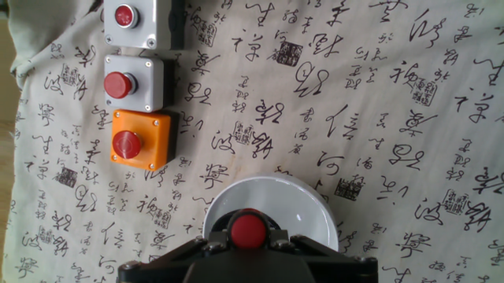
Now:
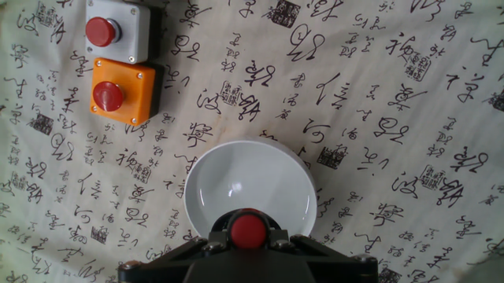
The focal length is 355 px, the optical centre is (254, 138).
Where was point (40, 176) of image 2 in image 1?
[66, 229]
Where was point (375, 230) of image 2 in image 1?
[403, 262]
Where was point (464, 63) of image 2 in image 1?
[470, 84]
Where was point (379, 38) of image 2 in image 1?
[382, 68]
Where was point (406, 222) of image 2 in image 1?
[435, 251]
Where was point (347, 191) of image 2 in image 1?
[369, 223]
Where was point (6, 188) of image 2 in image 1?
[34, 243]
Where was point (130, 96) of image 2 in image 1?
[147, 142]
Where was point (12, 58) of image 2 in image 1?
[39, 117]
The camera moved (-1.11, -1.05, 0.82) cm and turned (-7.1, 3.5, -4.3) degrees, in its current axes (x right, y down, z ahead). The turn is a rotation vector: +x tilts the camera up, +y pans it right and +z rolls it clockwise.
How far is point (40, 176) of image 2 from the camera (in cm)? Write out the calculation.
In image 1: (66, 229)
Lens distortion: small
With the camera's turn undone = (66, 229) rotated by (7.1, -3.5, 4.3) degrees = (37, 171)
Shift in y = 171 - 176 = -5 px, too small to triangulate
Depth by eye ≈ 63.2 cm
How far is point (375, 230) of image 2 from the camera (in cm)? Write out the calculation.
In image 1: (403, 262)
Lens distortion: small
With the camera's turn undone = (403, 262) rotated by (7.1, -3.5, 4.3) degrees = (366, 222)
Shift in x = 366 - 375 = -9 px, too small to triangulate
Depth by eye ≈ 54.2 cm
